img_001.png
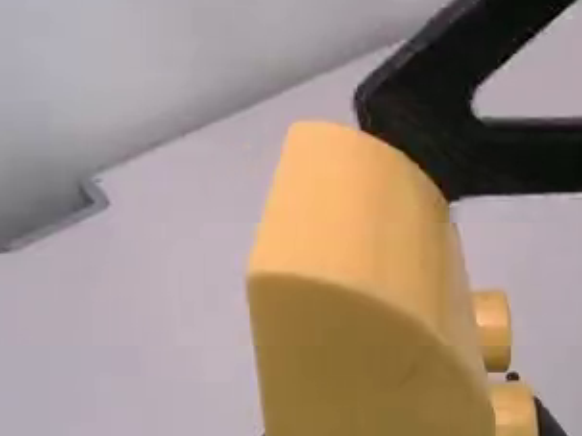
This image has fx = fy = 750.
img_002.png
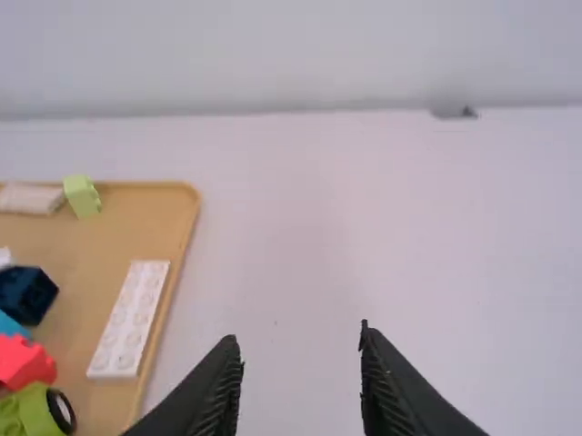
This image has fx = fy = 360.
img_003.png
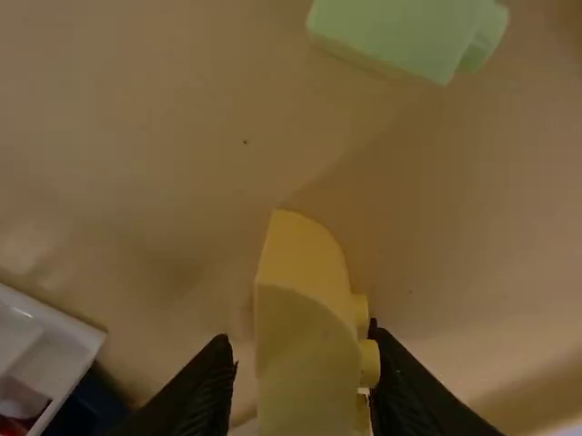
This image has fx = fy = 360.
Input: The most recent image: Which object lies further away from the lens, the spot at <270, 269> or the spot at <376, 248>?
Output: the spot at <376, 248>
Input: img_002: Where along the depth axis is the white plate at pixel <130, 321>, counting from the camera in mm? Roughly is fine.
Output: approx. 253 millimeters
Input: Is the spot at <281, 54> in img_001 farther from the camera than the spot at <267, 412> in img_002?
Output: yes
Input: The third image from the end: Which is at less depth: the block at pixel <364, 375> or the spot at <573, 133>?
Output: the block at pixel <364, 375>
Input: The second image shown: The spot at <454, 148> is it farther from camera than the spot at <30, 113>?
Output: no
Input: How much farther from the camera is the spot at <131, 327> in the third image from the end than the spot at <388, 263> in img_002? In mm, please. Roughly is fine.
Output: 80 millimeters
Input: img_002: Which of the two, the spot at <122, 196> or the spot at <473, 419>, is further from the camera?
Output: the spot at <122, 196>
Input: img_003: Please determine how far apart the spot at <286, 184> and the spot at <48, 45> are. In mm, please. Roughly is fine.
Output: approx. 59 millimeters
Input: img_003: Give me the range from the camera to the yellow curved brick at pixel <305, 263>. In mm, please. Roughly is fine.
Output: approx. 67 millimeters
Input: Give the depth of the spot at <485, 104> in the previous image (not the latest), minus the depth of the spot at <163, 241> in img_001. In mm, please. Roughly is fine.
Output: 123 millimeters
